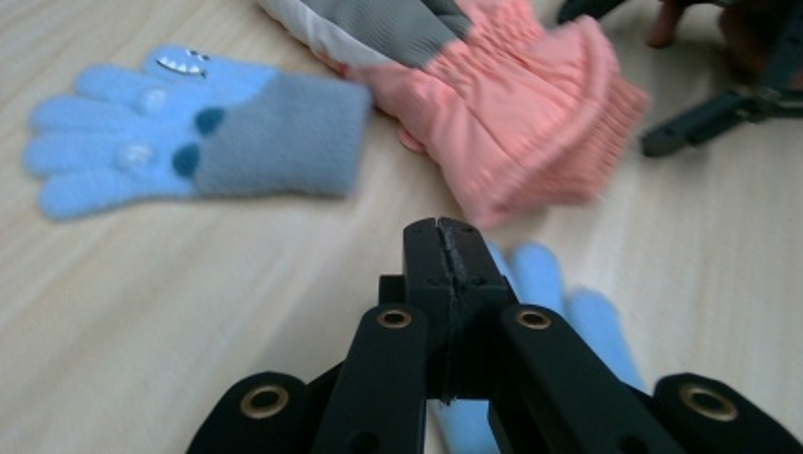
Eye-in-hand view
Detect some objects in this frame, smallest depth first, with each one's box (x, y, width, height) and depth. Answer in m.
pink winter glove: [259, 0, 387, 227], 0.148 m
blue knit glove: [436, 244, 208, 210], 0.162 m
blue knit glove: [25, 45, 346, 174], 0.167 m

